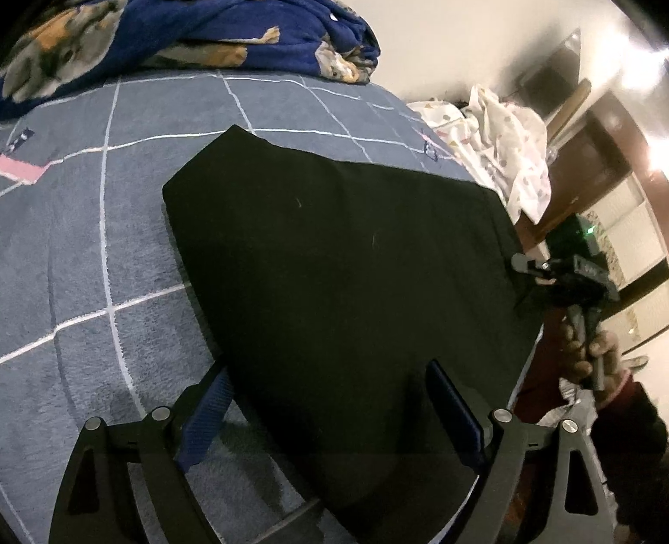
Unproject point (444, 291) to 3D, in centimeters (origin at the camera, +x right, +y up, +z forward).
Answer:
(7.5, -1.2, 17.1)

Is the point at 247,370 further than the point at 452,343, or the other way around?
the point at 452,343

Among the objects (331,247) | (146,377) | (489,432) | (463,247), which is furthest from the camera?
(463,247)

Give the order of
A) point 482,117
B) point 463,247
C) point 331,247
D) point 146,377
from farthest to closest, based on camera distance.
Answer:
point 482,117 > point 463,247 > point 331,247 > point 146,377

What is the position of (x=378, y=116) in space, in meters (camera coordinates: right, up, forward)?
(0.070, 0.244, 0.366)

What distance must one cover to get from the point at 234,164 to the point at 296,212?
47mm

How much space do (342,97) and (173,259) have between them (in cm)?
35.3

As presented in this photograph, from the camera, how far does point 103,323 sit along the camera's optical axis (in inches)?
3.41

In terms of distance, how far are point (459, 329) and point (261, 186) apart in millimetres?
152

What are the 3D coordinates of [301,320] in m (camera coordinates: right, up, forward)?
(-0.014, -0.021, 0.113)

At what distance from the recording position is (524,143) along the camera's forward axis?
0.714 metres

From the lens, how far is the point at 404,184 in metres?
0.202

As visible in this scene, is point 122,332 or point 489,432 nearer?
point 489,432

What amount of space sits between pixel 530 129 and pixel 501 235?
0.973 meters

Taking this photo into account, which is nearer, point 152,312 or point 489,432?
point 489,432

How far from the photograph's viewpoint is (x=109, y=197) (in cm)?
11.2

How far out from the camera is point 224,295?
11.0cm

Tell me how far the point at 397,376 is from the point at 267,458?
7.5 cm

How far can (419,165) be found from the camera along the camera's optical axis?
1.111ft

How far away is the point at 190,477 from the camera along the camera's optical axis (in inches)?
2.94

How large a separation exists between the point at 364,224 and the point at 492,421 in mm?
128

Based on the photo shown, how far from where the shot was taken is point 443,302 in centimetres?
16.6

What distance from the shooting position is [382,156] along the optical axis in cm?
29.1
